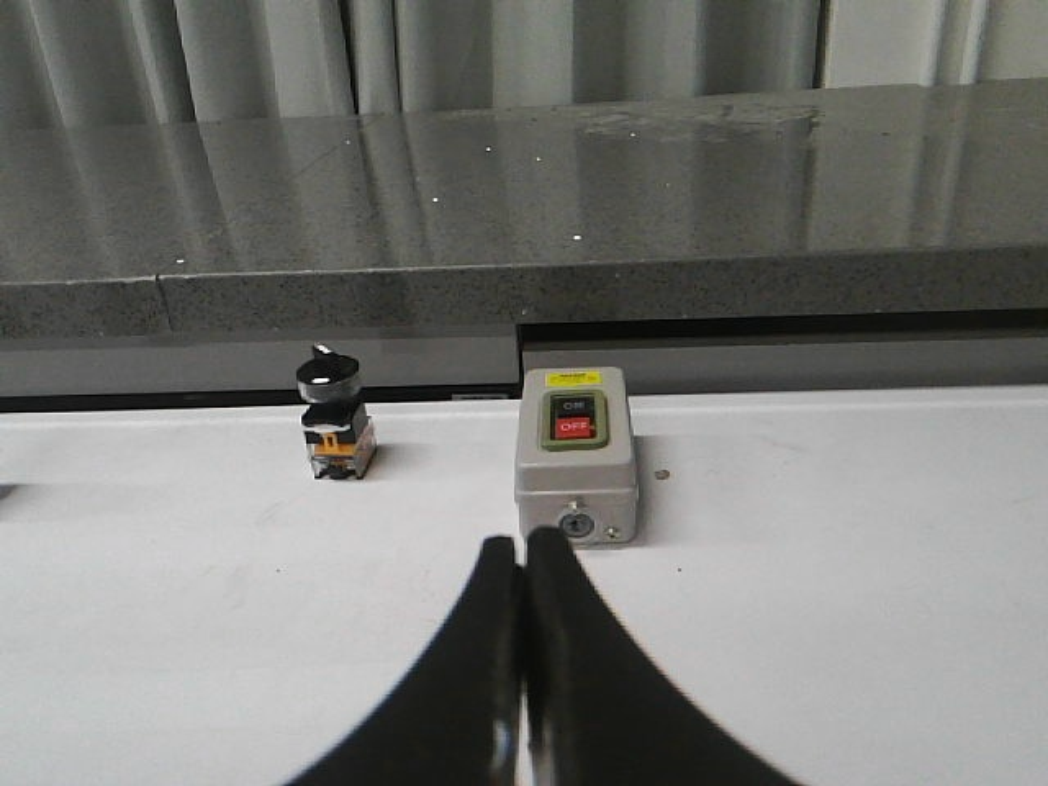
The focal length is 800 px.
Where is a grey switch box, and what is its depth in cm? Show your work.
Location: (577, 462)
Endpoints: (517, 459), (635, 455)
Apparent size = √((635 - 517)² + (459 - 455)²) = 118 px
True size ≈ 5.5 cm
Distance from the camera = focal length × true size / apparent size = 800 × 5.5 / 118 = 37.3 cm
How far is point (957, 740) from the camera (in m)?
0.29
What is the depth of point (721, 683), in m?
0.32
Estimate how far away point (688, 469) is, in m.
0.45
